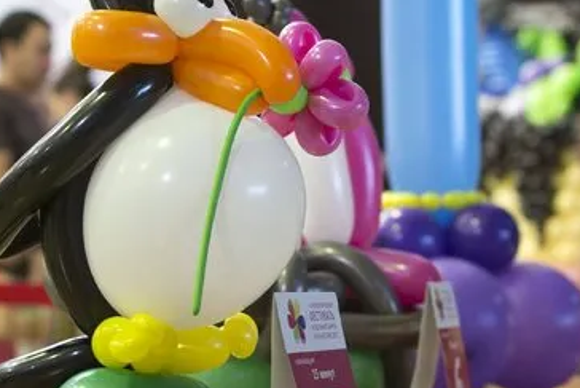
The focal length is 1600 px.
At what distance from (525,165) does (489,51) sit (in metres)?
0.60

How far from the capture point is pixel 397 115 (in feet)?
9.47

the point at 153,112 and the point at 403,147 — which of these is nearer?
the point at 153,112

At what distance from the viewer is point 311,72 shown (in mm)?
1609

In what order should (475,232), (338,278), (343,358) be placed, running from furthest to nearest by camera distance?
1. (475,232)
2. (338,278)
3. (343,358)

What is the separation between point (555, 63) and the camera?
5741 millimetres

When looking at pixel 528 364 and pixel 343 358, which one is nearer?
pixel 343 358

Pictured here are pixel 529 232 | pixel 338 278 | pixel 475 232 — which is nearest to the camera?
pixel 338 278

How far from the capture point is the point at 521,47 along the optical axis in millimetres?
6131

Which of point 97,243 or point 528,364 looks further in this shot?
point 528,364

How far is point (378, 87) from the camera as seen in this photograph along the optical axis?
7152mm

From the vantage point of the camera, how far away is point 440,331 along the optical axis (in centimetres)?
200

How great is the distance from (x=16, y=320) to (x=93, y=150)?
3986 millimetres

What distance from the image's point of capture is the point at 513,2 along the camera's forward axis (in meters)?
6.93

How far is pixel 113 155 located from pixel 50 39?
4421mm

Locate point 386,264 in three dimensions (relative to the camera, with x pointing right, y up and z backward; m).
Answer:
(0.13, -0.09, -2.14)

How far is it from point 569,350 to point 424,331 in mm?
871

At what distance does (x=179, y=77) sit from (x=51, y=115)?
4.19 m

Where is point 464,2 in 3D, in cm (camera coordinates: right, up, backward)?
(32, 35, -290)

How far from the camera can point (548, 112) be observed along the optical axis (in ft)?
18.5

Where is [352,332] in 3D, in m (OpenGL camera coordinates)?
(0.08, -0.17, -2.02)

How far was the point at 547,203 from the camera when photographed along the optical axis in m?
5.70

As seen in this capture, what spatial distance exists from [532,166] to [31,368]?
4.30 meters
